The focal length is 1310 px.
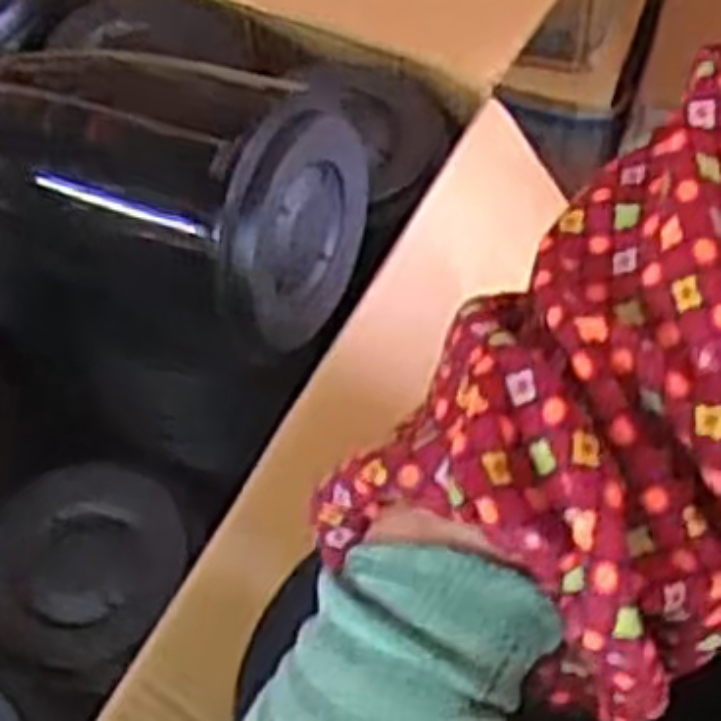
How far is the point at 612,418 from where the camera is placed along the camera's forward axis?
284 mm

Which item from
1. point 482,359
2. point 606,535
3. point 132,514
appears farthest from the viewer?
point 132,514

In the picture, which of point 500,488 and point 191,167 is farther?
point 191,167

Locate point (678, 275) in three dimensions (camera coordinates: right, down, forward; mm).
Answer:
(74, -20, 299)

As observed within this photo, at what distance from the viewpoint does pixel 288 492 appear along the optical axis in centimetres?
58.5

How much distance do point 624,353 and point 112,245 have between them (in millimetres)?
371

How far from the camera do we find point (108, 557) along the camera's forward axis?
68.6cm

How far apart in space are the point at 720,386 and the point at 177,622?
1.164 feet

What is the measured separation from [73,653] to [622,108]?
773 mm

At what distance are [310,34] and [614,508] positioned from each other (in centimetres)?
59.2

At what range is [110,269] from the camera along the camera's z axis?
626 millimetres

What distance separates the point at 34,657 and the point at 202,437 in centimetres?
13.8

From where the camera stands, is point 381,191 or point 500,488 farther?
point 381,191

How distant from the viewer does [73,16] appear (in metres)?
0.821

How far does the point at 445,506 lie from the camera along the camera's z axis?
0.284 meters

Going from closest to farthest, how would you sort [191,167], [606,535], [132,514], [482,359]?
[606,535] < [482,359] < [191,167] < [132,514]

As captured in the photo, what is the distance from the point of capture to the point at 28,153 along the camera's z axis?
655 mm

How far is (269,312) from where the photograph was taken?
0.619m

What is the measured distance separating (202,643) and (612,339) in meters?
0.347

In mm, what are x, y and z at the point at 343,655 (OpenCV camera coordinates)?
(-3, 64, 285)

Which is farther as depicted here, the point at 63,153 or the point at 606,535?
the point at 63,153

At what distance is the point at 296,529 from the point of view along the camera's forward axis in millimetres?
588

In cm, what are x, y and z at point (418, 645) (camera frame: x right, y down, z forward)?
(1.2, 6.1, 27.7)
